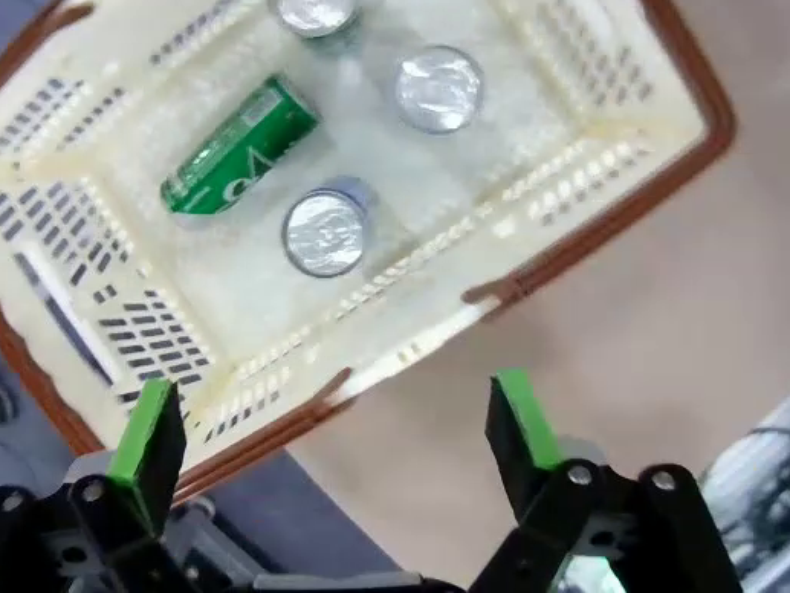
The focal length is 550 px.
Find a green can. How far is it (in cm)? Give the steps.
Pixel: (240, 147)
Endpoints: (176, 211), (295, 98)
Size in the image = √((295 - 176)² + (211 - 98)²) = 164 px
Real size ≈ 12.3 cm
Depth = focal length · real size / size in the image = 550 · 12.3 / 164 = 41.2 cm
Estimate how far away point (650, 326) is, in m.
0.428
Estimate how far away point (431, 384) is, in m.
0.461
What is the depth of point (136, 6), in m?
0.288
